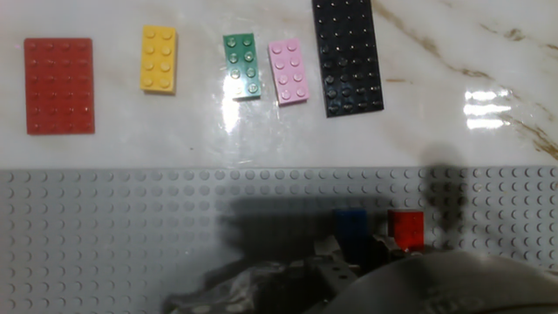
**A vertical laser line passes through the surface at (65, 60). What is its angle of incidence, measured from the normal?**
2 deg

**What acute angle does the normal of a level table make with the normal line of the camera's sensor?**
6 deg

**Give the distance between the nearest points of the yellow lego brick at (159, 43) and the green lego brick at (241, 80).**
1 in

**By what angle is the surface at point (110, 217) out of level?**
0 deg

